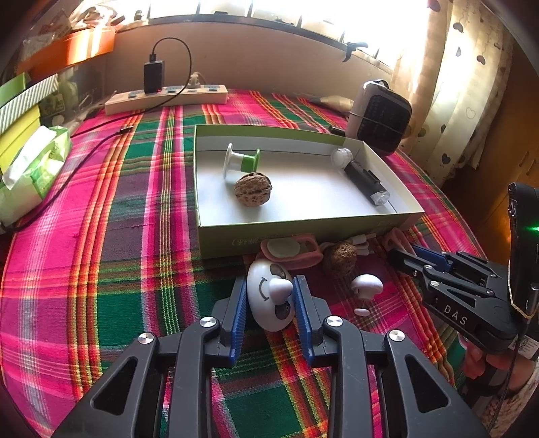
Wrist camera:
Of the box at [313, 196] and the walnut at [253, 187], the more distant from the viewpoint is the box.
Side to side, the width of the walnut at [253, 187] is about thirty-one millimetres.
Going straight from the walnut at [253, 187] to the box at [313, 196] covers seventy-five millimetres.
